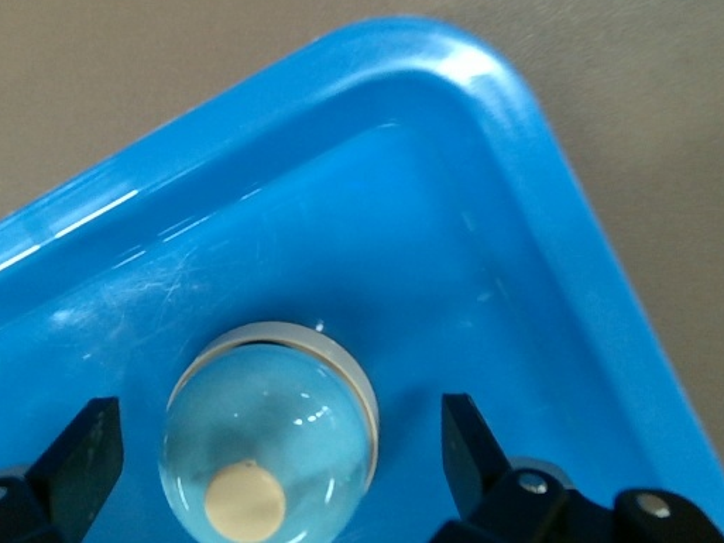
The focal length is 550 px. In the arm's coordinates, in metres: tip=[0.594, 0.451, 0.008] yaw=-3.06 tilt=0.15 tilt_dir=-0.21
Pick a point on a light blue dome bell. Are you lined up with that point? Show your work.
Light blue dome bell: pixel (271, 437)
Where the gripper would land: (280, 405)
Offset right in the image ≈ 0.003 m
Offset up in the image ≈ 0.004 m
Image right, in the arm's axes = (cos(yaw), sin(yaw)) = (cos(-3.06), sin(-3.06)) = (-0.997, -0.082)
Image up, in the arm's axes = (-sin(yaw), cos(yaw)) = (0.082, -0.997)
Move = offset right × image right + offset up × image up = 0.003 × (-0.997, -0.082) + 0.004 × (0.082, -0.997) = (-0.003, -0.004) m
New position = tip + move = (0.594, 0.451) + (-0.003, -0.004) = (0.591, 0.447) m
Distance to move = √((-0.003)² + (-0.004)²) = 0.005 m
Lined up (within 0.02 m)? 0.005 < 0.02, so yes
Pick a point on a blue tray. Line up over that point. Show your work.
Blue tray: pixel (426, 43)
Where the gripper would land: (280, 405)
Offset right in the image ≈ 0.041 m
Offset up in the image ≈ 0.101 m
Image right, in the arm's axes = (cos(yaw), sin(yaw)) = (cos(-3.06), sin(-3.06)) = (-0.997, -0.082)
Image up, in the arm's axes = (-sin(yaw), cos(yaw)) = (0.082, -0.997)
Move = offset right × image right + offset up × image up = 0.041 × (-0.997, -0.082) + 0.101 × (0.082, -0.997) = (-0.033, -0.104) m
New position = tip + move = (0.594, 0.451) + (-0.033, -0.104) = (0.561, 0.347) m
Distance to move = √((-0.033)² + (-0.104)²) = 0.109 m
Lined up already (within 0.02 m)? 0.109 ≥ 0.02, so no
